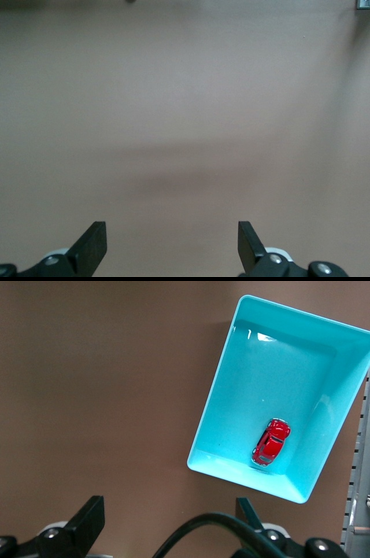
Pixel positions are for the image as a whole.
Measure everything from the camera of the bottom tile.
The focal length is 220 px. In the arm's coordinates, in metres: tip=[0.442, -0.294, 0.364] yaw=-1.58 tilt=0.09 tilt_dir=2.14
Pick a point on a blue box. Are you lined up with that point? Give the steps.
Blue box: pixel (216, 399)
Where the gripper would land: (191, 421)
Offset right in the picture ≈ 0.054 m
Offset up in the picture ≈ 0.050 m
Picture right, in the arm's axes = (cos(yaw), sin(yaw)) = (cos(-1.58), sin(-1.58)) = (-0.009, -1.000)
Picture up, in the arm's axes = (-sin(yaw), cos(yaw)) = (1.000, -0.009)
Move = offset right * picture right + offset up * picture up = 0.054 * (-0.009, -1.000) + 0.050 * (1.000, -0.009) = (0.050, -0.054) m
New position = tip + move = (0.442, -0.294) + (0.050, -0.054) = (0.492, -0.348) m
Length of the move = sqrt(0.050^2 + (-0.054)^2) = 0.074 m
Lined up (within 0.02 m)? 0.074 >= 0.02, so no
